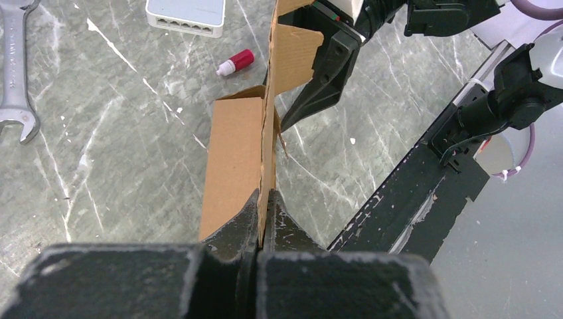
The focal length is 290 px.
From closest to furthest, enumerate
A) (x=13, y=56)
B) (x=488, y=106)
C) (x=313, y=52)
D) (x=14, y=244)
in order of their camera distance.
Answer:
(x=313, y=52) < (x=14, y=244) < (x=13, y=56) < (x=488, y=106)

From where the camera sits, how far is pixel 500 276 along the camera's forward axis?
406mm

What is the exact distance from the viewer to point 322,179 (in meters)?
0.387

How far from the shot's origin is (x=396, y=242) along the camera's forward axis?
14.91 inches

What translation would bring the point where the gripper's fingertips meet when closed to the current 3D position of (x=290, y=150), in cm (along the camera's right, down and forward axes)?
(1.9, -3.2, 23.9)

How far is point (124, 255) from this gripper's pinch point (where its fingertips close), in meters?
0.117

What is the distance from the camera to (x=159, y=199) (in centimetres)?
32.2

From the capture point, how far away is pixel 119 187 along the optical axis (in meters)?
0.315

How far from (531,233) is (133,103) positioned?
2.024 feet

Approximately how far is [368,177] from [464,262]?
17.9 cm

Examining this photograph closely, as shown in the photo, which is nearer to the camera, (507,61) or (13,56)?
(13,56)

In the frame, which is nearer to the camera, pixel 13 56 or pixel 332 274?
pixel 332 274

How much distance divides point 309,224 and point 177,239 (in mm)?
156

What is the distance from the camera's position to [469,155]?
1.519ft

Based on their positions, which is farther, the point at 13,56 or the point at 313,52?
the point at 13,56

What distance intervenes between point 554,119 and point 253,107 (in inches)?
25.21

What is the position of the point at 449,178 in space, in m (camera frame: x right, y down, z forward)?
(0.262, 0.027, 0.441)

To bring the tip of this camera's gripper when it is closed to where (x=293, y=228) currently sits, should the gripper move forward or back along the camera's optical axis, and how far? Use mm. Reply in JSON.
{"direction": "back", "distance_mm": 57}

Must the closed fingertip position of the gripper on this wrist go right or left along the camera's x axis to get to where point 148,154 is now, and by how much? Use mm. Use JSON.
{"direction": "left", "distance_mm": 150}

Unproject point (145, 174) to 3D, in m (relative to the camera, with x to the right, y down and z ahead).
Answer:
(-0.155, 0.015, 0.328)

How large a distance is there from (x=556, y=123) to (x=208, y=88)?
669 millimetres

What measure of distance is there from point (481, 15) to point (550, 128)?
0.434 m

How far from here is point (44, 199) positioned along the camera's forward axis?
29.2 centimetres

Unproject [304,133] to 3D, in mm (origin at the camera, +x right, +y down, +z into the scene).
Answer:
(33, -38, 403)

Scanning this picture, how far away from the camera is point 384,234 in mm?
381

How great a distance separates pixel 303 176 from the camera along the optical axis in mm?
380

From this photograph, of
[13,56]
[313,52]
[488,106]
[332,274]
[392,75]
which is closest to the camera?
[332,274]
